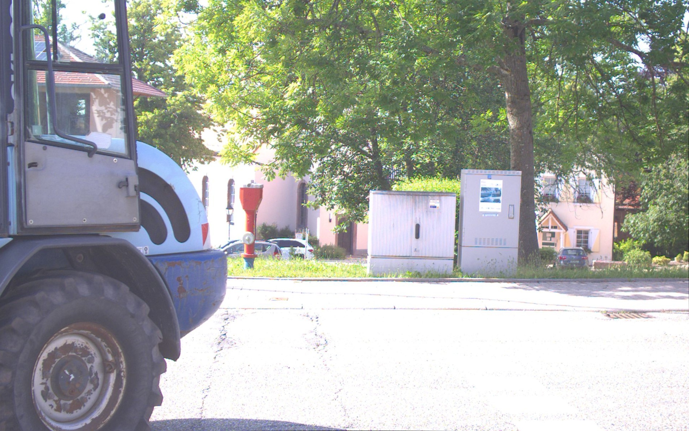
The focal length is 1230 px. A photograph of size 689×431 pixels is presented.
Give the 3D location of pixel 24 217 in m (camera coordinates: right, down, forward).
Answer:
(-1.54, 0.03, 5.97)

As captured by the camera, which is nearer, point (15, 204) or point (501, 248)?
point (15, 204)

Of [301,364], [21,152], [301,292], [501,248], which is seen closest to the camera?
[21,152]

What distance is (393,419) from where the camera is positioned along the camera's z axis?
25.7 ft

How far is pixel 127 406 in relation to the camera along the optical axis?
619cm

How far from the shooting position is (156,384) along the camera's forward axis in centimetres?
623

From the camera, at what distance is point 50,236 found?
585 cm

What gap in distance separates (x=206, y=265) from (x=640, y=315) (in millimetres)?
8224

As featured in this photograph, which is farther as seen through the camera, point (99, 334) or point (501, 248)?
point (501, 248)

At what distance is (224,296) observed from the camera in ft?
21.3

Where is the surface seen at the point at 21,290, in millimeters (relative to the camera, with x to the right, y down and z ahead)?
(-1505, 367, 5767)

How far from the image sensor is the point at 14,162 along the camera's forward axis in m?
5.96

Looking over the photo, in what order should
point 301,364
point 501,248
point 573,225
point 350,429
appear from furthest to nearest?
point 573,225 → point 501,248 → point 301,364 → point 350,429

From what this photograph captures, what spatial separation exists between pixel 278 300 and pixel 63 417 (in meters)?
8.15

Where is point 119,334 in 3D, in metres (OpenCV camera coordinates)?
(-1.10, 0.61, 6.06)

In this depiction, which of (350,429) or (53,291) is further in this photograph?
(350,429)

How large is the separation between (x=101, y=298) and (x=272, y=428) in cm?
194

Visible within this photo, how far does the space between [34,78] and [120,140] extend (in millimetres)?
607

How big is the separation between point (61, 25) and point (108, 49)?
0.25 m

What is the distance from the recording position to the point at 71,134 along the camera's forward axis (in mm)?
5923

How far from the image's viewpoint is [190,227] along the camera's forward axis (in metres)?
6.44

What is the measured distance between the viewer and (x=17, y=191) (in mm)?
5901

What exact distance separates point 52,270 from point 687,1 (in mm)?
15476
